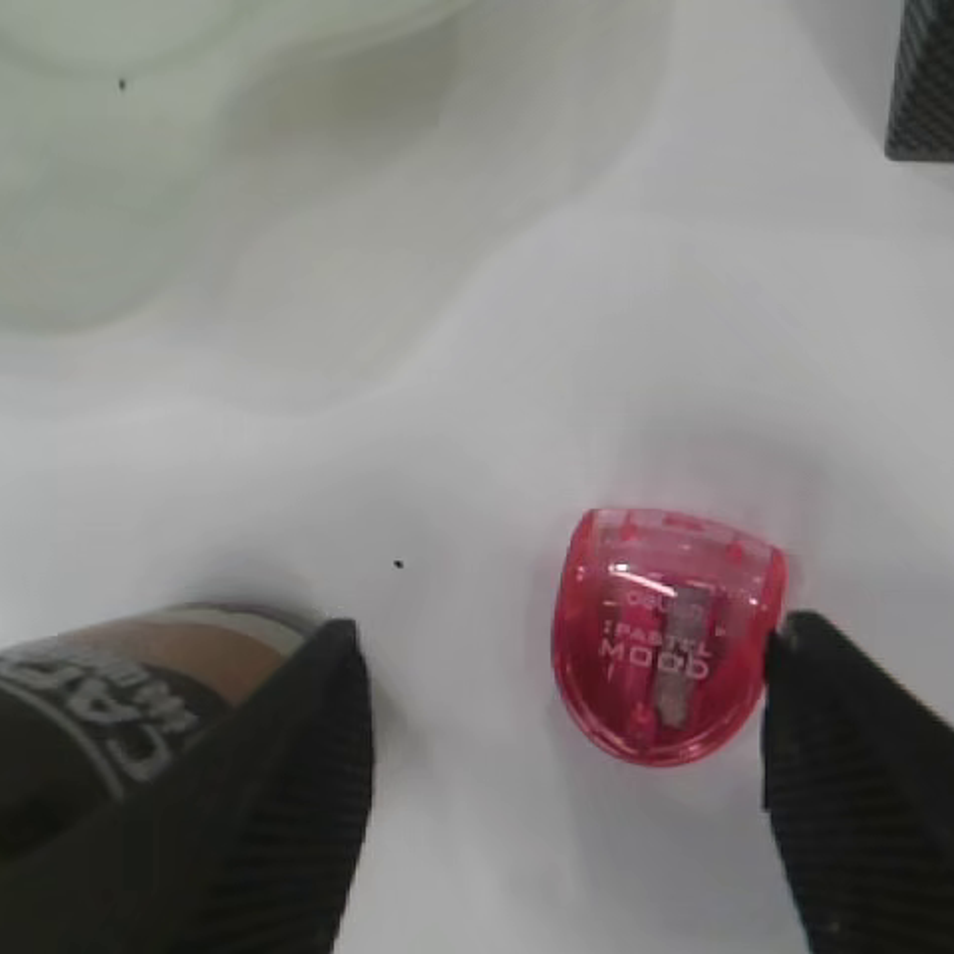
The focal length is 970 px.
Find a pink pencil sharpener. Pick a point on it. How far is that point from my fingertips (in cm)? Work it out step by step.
Where the fingertips would meet: pixel (561, 644), depth ≈ 12.1 cm
Pink pencil sharpener: pixel (668, 633), depth ≈ 15.5 cm
Forward = object depth - fingertip depth = 15.5 - 12.1 = 3.4 cm
Right of the fingertips ≈ 1.7 cm
Down from the fingertips ≈ 0.5 cm
Straight-line distance = √(forward² + right² + down²) = √(3.4² + 1.7² + 0.5²) = 3.8 cm
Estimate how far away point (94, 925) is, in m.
0.06
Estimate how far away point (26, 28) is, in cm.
20.9
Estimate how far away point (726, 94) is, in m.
0.18
